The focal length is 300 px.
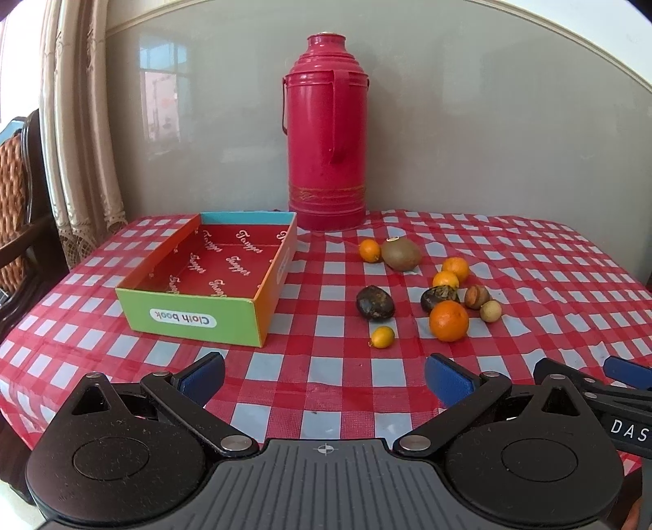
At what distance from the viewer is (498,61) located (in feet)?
1.552

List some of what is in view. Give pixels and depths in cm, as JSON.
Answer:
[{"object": "big orange", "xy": [448, 321], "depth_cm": 27.9}, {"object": "colourful box", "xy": [171, 310], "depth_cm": 27.4}, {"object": "brown kiwi", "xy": [401, 255], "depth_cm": 40.3}, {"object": "tall red flask", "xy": [326, 135], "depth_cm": 45.6}, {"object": "brown nut-like fruit", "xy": [477, 297], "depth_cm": 32.6}, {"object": "worktop", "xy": [285, 408], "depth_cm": 23.2}]

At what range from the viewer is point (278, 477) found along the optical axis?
0.050m

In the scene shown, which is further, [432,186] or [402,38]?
[432,186]

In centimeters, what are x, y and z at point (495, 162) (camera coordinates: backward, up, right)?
(-59.9, 28.3, 40.2)

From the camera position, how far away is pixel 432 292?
333mm

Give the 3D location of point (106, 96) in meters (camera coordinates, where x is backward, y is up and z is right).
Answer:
(-0.488, 0.450, -0.533)

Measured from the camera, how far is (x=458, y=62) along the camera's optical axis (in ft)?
1.614

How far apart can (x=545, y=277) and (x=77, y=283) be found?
0.779 metres

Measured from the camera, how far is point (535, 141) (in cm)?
55.8

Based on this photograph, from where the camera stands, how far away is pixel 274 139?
0.608 m

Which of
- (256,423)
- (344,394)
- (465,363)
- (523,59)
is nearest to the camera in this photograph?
(256,423)

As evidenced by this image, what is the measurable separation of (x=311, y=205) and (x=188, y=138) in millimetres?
367

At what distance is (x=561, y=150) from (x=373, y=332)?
0.737 metres

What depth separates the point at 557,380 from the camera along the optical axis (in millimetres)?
78

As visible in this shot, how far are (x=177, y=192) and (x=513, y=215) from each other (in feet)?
2.785

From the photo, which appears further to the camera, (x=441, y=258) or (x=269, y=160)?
(x=269, y=160)

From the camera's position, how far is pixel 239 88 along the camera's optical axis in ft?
1.800
